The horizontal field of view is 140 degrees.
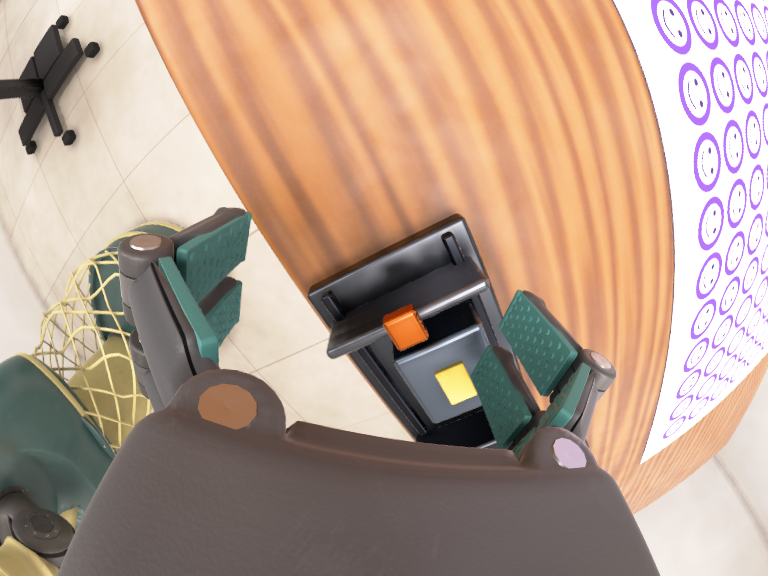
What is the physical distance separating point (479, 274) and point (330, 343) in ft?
0.268

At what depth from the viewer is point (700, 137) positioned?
13.7cm

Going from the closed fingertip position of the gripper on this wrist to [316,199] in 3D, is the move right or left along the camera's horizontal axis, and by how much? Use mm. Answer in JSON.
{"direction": "left", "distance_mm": 34}

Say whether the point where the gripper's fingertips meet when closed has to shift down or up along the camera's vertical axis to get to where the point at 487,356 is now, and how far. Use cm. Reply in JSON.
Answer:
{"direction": "down", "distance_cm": 2.4}

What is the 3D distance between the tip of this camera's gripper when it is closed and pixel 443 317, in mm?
54

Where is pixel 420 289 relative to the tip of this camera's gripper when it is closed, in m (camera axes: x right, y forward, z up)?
(0.022, 0.031, 0.007)

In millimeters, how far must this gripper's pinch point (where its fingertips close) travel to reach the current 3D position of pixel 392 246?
54

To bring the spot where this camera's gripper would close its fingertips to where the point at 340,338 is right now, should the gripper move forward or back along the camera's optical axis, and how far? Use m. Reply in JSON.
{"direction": "forward", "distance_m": 0.028}

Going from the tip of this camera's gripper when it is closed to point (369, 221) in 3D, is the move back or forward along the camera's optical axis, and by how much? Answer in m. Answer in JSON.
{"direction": "forward", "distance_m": 0.044}

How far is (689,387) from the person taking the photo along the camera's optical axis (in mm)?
266

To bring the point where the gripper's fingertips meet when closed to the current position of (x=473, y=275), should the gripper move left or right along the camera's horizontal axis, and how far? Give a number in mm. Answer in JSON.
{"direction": "right", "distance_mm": 46}

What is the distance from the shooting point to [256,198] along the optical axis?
16.4cm

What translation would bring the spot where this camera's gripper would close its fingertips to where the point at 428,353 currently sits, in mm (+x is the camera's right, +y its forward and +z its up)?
(26, 25, -26)

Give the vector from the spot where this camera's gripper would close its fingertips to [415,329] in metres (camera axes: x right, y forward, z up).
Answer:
(0.018, 0.009, -0.011)

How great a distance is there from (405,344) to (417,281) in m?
0.041

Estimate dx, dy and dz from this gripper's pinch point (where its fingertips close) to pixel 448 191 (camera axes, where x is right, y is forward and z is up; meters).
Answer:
(0.040, 0.037, 0.061)

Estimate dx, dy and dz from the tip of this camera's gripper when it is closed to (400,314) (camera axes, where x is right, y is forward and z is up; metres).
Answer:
(0.011, 0.008, -0.004)

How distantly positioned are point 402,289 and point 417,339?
37mm

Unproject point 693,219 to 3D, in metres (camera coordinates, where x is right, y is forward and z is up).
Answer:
(0.260, 0.167, 0.058)

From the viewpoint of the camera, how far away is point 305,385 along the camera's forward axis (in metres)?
1.196
